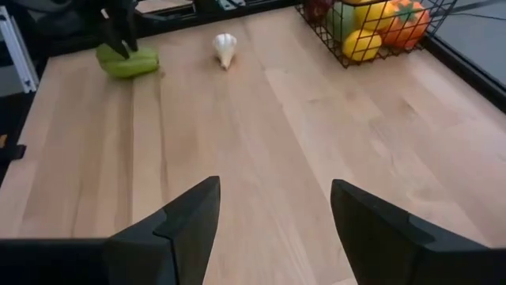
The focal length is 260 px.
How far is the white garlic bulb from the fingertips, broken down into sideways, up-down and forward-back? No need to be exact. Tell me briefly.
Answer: Travel 64 millimetres left, 69 millimetres up and 408 millimetres forward.
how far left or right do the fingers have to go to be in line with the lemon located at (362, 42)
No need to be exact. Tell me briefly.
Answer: Roughly 170 millimetres right.
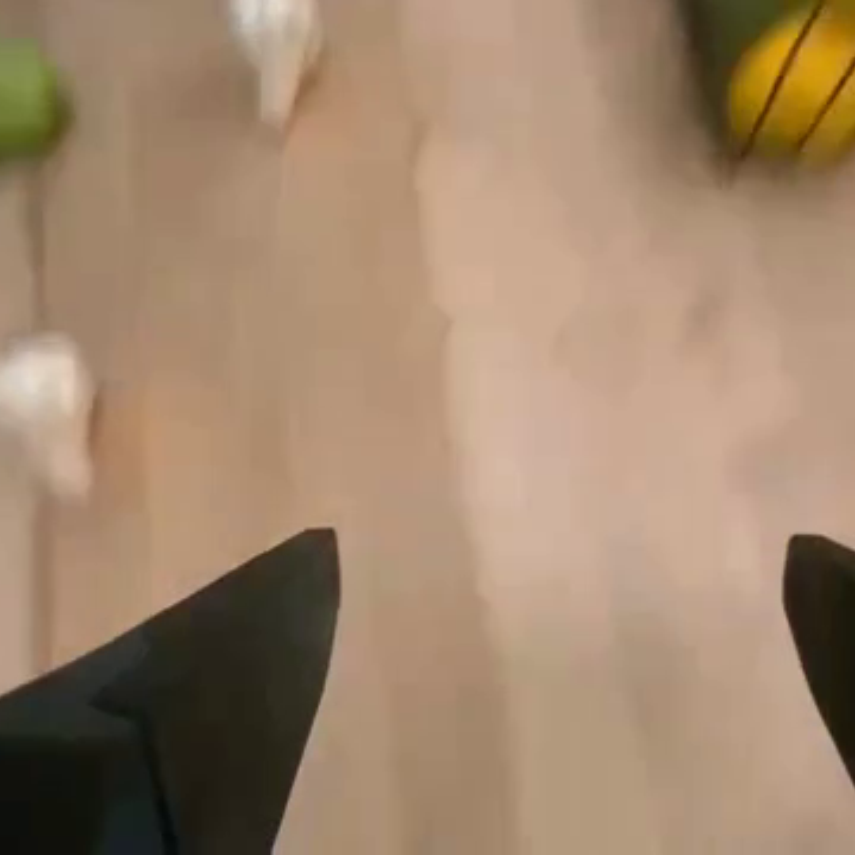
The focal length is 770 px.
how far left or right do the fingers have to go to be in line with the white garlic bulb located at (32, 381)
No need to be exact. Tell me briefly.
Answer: Roughly 203 millimetres left.
